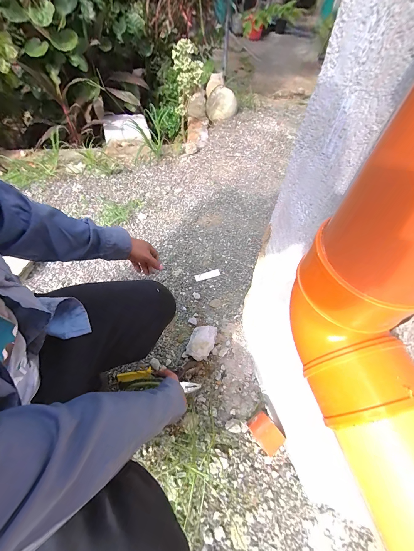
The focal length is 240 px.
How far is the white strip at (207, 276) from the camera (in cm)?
87.2
